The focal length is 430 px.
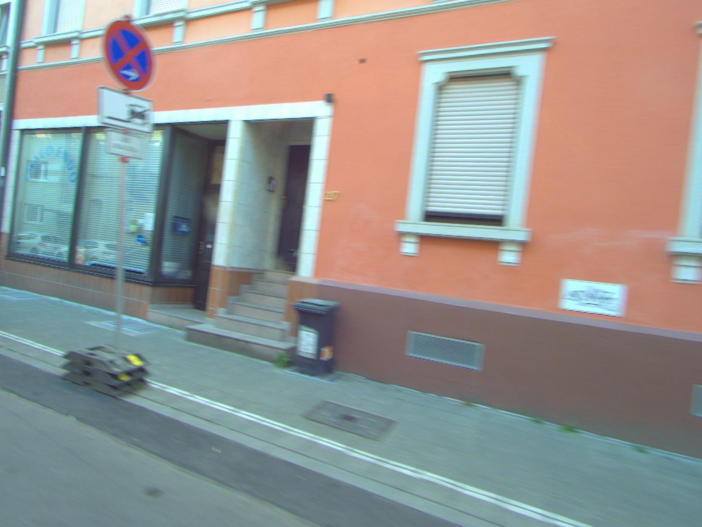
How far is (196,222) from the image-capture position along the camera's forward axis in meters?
8.11

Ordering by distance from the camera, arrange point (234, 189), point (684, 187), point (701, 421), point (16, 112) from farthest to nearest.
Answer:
point (16, 112) → point (234, 189) → point (684, 187) → point (701, 421)

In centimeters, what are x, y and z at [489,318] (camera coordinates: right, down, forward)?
(160, 61, 510)

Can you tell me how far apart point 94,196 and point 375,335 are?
6394 mm

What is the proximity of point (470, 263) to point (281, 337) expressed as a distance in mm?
2737

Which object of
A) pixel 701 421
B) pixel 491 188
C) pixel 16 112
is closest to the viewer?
pixel 701 421

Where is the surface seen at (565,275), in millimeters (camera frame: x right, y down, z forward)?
(2369, 128, 4948)

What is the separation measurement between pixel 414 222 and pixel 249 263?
10.0ft

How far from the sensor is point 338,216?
19.9ft

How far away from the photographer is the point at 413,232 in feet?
18.1

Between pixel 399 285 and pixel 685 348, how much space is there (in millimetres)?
2969

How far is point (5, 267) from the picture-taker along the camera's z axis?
9153 millimetres

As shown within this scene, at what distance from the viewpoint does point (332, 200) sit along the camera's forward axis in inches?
240

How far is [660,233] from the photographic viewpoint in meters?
4.64

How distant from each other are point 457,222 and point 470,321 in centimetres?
120

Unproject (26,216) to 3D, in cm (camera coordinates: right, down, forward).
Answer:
(-707, -98, 907)

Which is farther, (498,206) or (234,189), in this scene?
(234,189)

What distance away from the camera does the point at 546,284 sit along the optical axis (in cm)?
503

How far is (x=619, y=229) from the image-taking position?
15.7ft

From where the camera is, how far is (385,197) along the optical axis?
580 centimetres

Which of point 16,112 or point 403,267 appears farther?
point 16,112

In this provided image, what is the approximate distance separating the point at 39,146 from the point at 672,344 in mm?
11538

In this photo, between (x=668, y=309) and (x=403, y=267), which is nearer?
(x=668, y=309)
